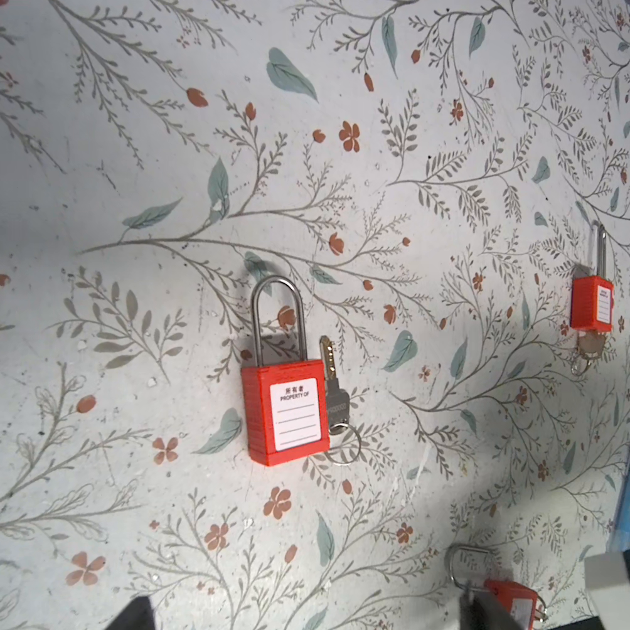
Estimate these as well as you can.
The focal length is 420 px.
- Were the photo printed and hung upside down on a wall, which of the steel shackle located at (273,278) or the padlock located at (281,390) would be seen nearer the floor?
- the steel shackle
- Taking image rows numbered from the top, is the row of the padlock located at (281,390) minus the row of the steel shackle located at (273,278) negative or positive?
- positive
